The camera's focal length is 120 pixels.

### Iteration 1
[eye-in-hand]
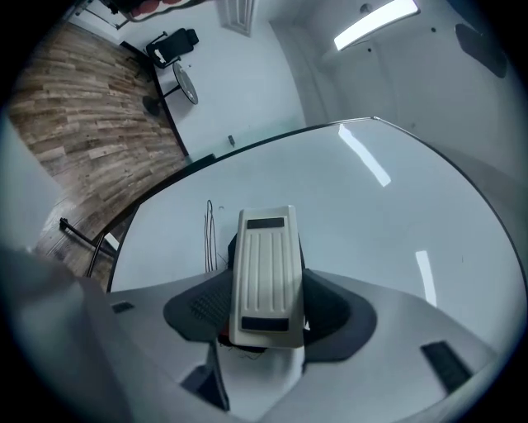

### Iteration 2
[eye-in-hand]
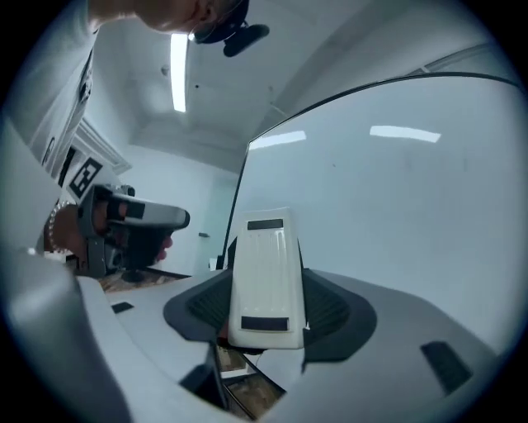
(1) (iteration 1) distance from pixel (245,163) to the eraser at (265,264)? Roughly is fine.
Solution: Around 9 inches
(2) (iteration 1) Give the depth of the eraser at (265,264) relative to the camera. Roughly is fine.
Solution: Around 4 inches
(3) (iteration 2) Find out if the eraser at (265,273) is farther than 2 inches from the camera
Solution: Yes
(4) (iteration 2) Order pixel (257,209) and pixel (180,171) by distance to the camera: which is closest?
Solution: Pixel (257,209)
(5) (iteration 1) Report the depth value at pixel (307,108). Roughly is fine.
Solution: Around 77 inches
